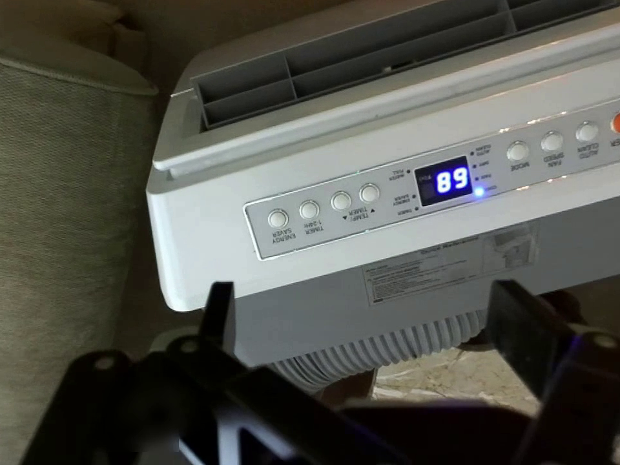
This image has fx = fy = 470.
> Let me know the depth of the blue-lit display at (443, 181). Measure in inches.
I'd say 15 inches.
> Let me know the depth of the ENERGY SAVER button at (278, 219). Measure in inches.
I'd say 15 inches.
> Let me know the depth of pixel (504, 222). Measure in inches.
I'd say 15 inches.
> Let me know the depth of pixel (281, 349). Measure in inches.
I'd say 18 inches.
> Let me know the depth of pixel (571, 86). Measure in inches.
I'd say 14 inches.
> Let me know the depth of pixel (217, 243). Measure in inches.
I'd say 15 inches.
